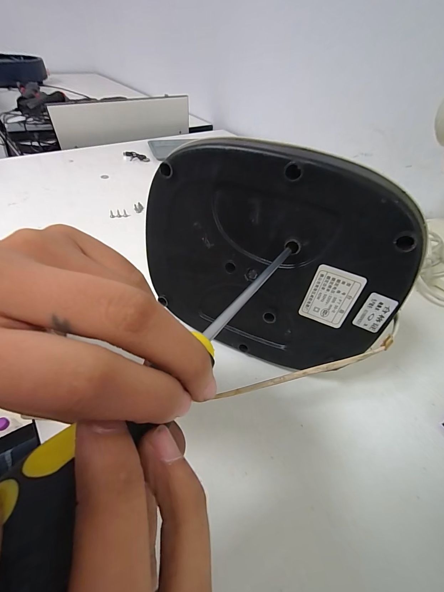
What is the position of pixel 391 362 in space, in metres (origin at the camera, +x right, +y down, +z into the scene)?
(0.186, 0.072, 0.292)

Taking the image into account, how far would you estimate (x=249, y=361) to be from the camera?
283 mm

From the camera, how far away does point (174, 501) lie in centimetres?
7.2

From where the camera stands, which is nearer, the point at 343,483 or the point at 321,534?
the point at 321,534

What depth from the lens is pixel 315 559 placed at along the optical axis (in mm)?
180

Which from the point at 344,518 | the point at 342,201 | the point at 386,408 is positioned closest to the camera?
the point at 342,201

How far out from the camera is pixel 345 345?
227mm

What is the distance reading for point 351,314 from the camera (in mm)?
211

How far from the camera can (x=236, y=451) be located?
222 millimetres

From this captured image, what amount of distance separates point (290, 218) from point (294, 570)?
0.24 m

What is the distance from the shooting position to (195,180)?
20.6 centimetres

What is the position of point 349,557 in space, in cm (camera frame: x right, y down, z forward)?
(8.7, 17.9, 18.2)

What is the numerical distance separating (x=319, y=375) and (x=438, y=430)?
0.363 feet

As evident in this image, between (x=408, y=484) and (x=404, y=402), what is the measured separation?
7.4 cm

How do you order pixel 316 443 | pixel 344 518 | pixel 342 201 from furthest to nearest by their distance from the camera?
pixel 316 443 → pixel 344 518 → pixel 342 201

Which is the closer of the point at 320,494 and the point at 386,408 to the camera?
the point at 320,494

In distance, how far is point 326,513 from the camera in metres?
0.20

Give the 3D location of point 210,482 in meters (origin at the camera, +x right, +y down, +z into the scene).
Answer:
(-0.009, 0.144, 0.206)

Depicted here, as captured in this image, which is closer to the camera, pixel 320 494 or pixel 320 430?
pixel 320 494

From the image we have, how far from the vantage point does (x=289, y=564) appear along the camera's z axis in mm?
178

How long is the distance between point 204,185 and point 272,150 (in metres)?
0.06

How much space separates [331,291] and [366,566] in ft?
0.62

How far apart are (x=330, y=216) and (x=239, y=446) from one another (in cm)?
19.6
